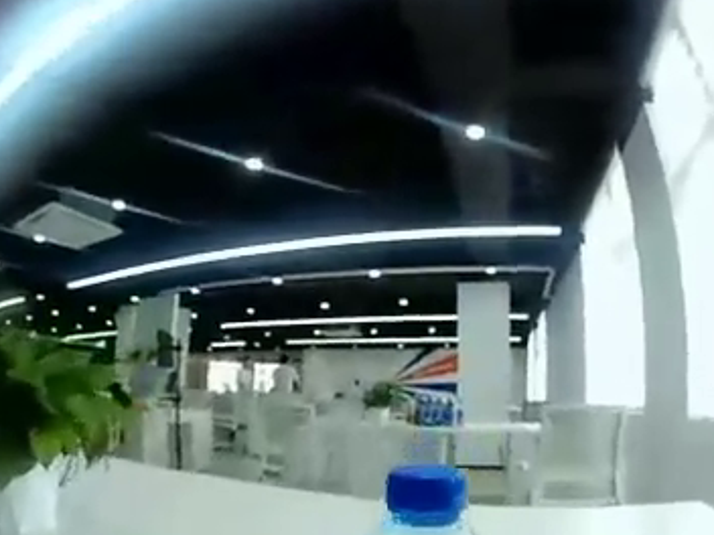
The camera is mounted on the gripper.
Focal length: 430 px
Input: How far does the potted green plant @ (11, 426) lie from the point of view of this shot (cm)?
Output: 39.7 centimeters
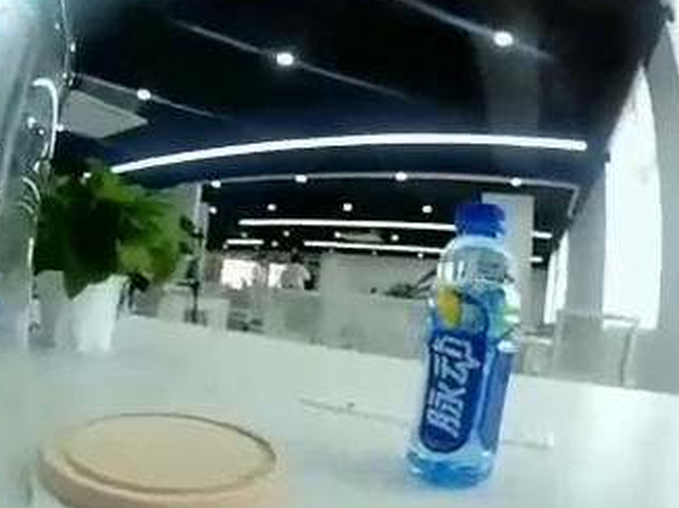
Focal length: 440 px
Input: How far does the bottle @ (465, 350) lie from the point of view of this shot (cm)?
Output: 29.1 centimeters
